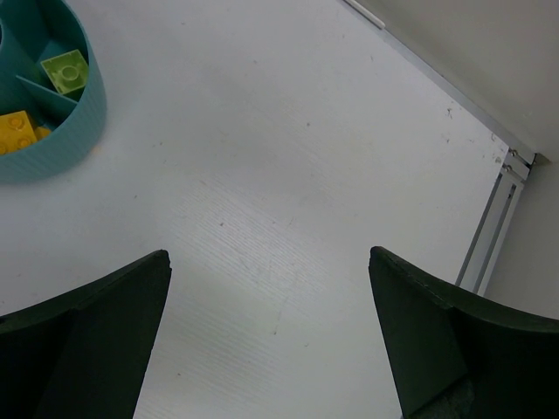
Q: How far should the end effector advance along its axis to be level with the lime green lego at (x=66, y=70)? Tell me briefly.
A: 19.4 centimeters more.
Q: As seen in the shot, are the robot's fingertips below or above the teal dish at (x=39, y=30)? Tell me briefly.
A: The robot's fingertips appear below the teal dish at (x=39, y=30) in the shot.
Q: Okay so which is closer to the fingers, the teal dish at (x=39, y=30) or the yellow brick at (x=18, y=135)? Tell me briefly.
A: It would be the yellow brick.
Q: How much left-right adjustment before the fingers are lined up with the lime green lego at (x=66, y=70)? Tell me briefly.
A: Estimate: 17.3 centimeters to the left.
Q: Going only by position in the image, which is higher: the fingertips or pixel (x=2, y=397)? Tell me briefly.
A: In the image, the fingertips appear higher than pixel (x=2, y=397).
